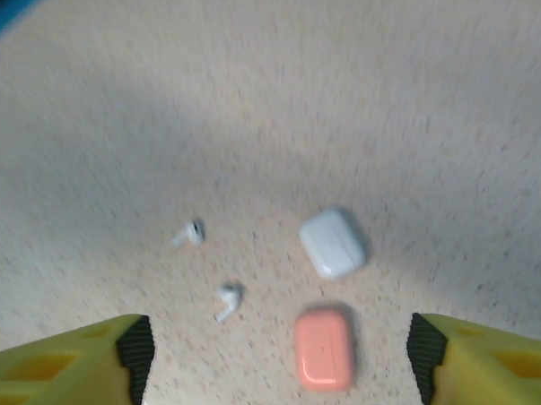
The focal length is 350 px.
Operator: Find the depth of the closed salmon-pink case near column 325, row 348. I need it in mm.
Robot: 264 mm
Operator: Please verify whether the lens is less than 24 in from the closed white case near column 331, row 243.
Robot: Yes
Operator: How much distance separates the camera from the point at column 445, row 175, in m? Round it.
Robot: 0.32 m
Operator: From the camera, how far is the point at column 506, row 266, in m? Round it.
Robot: 0.28 m
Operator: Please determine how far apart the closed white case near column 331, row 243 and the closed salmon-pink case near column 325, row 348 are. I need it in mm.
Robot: 83 mm
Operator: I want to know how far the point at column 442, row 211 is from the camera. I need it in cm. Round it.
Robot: 31 cm
